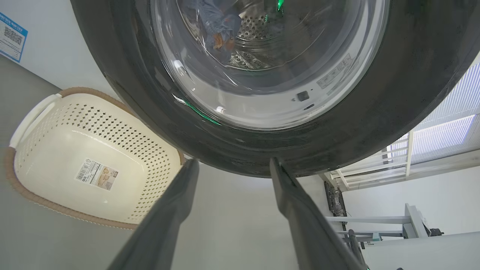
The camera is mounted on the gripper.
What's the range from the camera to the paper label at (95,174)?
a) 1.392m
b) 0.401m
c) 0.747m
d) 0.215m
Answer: b)
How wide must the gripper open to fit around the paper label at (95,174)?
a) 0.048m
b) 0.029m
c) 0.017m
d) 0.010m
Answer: a)
